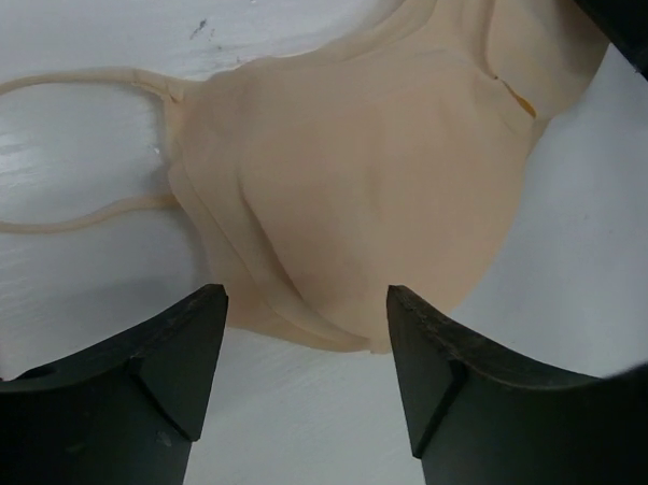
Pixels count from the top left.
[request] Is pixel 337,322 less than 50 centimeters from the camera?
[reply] yes
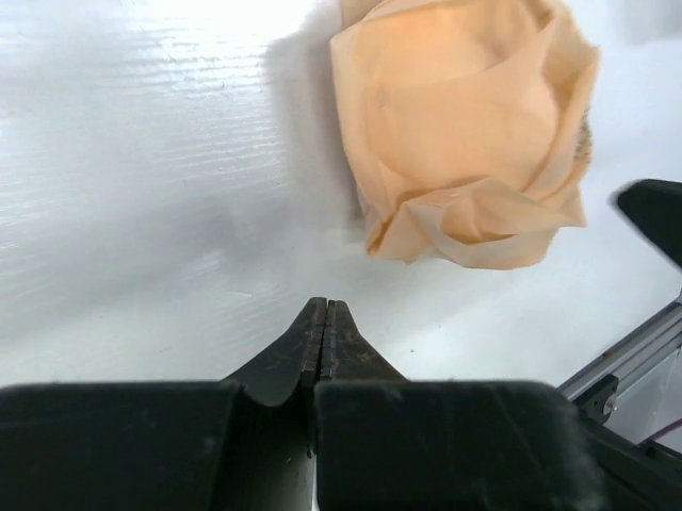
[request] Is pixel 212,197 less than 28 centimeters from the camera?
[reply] yes
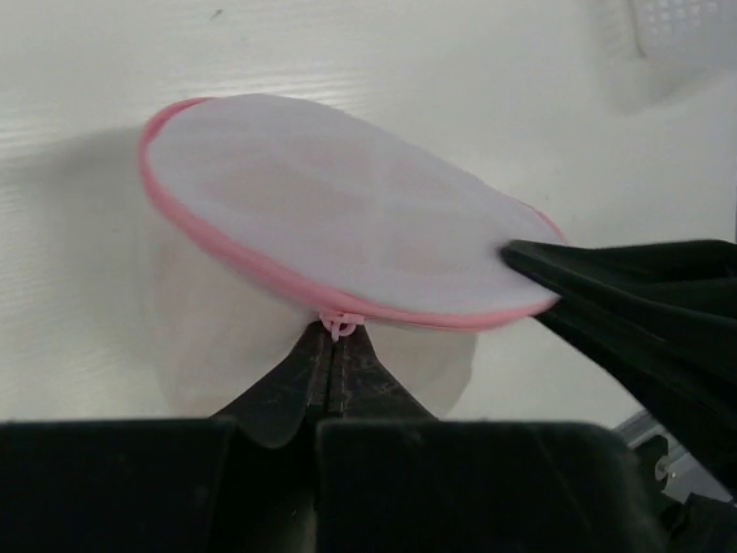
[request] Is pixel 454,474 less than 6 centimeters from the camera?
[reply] yes
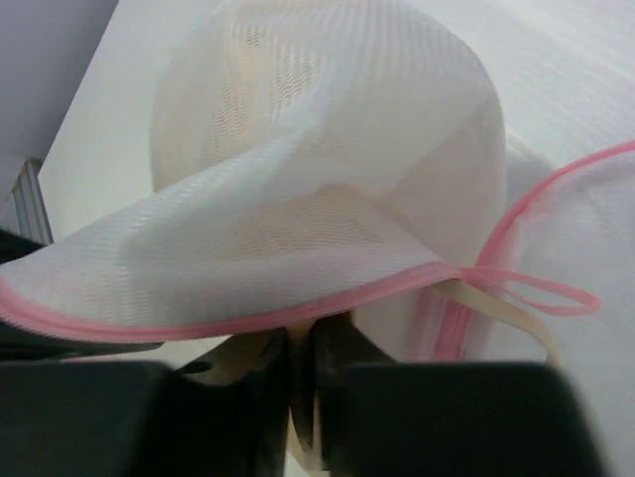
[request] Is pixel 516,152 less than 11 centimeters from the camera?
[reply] no
